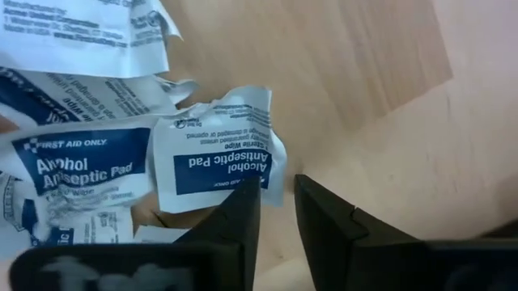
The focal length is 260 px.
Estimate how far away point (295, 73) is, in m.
0.09
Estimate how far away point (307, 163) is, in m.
0.10
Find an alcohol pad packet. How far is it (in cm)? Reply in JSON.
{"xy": [101, 227], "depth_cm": 9.5}
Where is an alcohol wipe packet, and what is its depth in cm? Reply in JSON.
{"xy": [218, 146], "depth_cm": 9.1}
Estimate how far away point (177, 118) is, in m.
0.09
